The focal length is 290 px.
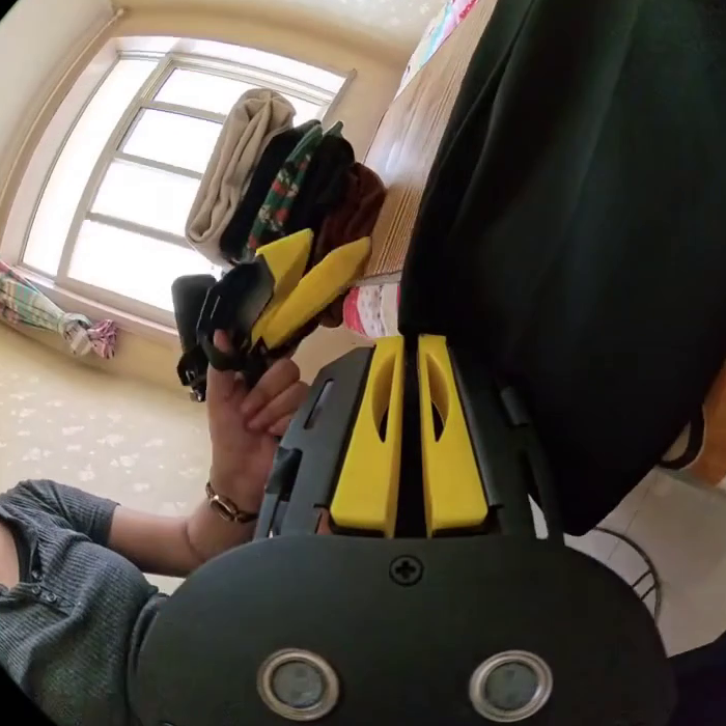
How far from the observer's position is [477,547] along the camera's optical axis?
0.049 meters

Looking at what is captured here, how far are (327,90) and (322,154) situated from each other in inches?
67.25

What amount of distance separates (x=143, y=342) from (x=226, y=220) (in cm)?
154.4

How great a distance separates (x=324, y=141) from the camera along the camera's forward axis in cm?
46.7

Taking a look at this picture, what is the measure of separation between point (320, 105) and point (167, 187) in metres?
1.156

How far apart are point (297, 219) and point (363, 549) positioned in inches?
22.50

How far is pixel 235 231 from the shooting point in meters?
0.511

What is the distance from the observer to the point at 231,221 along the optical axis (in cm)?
49.6

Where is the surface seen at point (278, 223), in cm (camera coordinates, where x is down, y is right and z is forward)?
(-25.8, -16.5, 50.3)

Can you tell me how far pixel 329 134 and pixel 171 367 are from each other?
167.0 centimetres

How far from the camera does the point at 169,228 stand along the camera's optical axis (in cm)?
153.9

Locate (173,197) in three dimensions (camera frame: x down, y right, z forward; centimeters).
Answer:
(-102.6, -125.9, 149.8)

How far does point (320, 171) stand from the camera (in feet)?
1.580

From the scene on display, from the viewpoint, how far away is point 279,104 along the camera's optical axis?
44.0cm

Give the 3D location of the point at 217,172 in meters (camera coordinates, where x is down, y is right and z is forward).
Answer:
(-0.345, -0.284, 0.443)

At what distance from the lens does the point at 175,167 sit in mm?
1443

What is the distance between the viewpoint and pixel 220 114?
4.651ft
